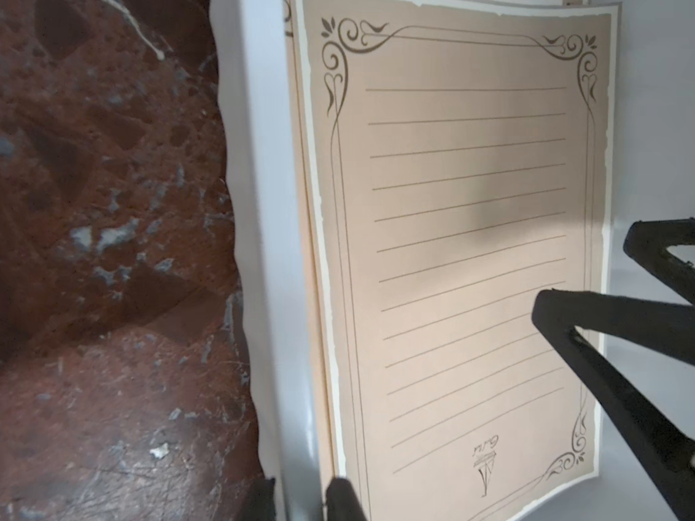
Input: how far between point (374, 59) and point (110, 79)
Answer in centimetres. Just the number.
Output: 9.3
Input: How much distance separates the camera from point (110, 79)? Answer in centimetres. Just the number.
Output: 11.8
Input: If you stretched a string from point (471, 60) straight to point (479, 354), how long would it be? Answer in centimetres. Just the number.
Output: 12.5
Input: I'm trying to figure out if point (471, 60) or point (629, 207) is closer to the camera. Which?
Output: point (471, 60)
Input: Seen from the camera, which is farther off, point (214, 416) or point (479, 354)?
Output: point (479, 354)
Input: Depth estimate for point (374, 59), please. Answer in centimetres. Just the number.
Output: 15.8
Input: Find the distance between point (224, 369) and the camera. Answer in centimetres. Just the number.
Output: 14.7
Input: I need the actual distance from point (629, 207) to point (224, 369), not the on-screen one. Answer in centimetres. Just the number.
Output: 22.1
